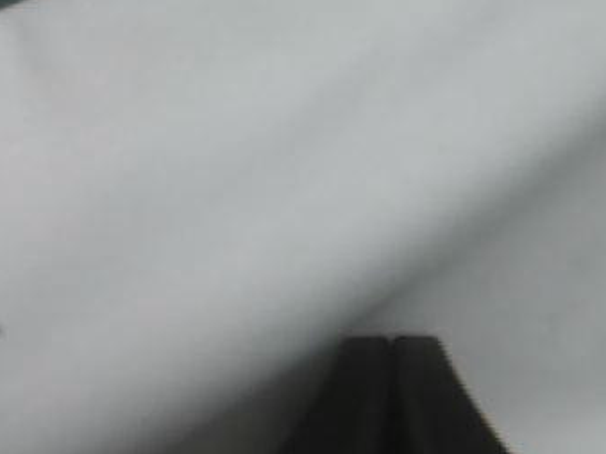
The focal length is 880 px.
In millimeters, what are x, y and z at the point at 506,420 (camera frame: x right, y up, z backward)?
(31, -29, -133)

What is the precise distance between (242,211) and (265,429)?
3.1 centimetres

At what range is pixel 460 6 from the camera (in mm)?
136

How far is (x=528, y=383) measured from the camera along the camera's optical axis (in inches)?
5.28

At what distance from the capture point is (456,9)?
13.6 cm

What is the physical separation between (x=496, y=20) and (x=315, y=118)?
0.111 ft

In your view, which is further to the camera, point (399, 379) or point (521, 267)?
point (521, 267)

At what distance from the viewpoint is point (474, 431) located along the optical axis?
0.299 ft

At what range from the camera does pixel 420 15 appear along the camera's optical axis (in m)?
0.135

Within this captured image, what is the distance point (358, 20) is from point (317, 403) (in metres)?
0.063

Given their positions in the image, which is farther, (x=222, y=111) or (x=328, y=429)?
(x=222, y=111)

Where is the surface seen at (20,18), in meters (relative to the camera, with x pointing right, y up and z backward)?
(-0.041, 0.030, -0.132)

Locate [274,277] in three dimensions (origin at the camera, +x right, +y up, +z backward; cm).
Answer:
(-0.4, -0.7, -12.3)

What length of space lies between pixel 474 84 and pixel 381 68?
1.5 cm

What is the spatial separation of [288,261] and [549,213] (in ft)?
0.148

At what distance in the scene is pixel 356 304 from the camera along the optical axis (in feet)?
0.416

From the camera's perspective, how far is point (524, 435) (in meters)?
0.133

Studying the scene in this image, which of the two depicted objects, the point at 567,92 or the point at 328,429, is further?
the point at 567,92

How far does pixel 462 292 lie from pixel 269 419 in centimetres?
3.4

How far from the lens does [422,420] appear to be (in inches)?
3.68

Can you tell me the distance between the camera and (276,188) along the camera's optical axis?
126mm
